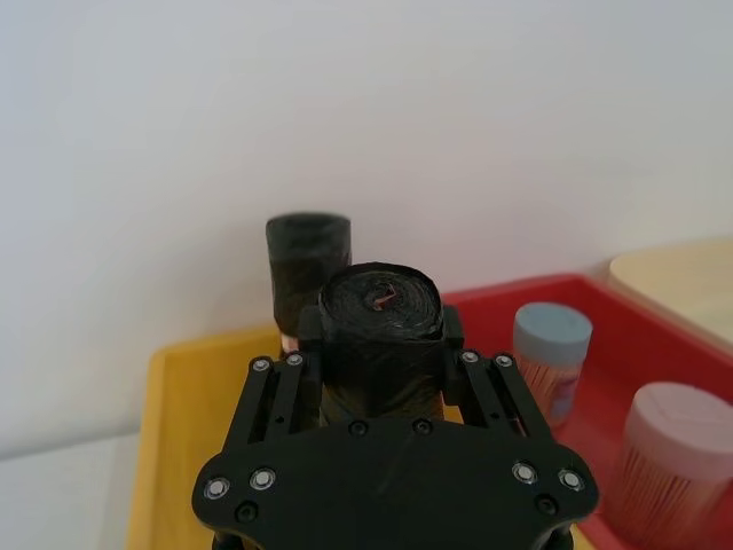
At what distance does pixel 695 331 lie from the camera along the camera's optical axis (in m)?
0.333

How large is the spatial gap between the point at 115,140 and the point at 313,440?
219 millimetres

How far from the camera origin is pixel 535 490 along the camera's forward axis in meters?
0.099

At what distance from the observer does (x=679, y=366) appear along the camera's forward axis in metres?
0.332

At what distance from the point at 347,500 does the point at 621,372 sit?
0.358 meters

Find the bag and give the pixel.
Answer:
(380, 304)

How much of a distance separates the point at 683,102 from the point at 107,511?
53.0 cm

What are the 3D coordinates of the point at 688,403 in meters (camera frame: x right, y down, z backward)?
(0.176, 0.069, -0.243)

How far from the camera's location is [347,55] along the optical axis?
0.872 feet

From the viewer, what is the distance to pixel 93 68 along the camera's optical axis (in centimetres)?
22.9

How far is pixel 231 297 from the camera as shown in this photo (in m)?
0.326

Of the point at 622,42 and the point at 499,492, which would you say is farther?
the point at 622,42

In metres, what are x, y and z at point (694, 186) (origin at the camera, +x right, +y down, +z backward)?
(0.314, -0.086, -0.425)

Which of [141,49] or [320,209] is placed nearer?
[141,49]

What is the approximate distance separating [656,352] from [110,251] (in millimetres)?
400

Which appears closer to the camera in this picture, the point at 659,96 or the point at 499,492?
the point at 499,492

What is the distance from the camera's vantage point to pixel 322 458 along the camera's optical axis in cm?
10.8

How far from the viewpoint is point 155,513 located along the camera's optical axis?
0.213 meters
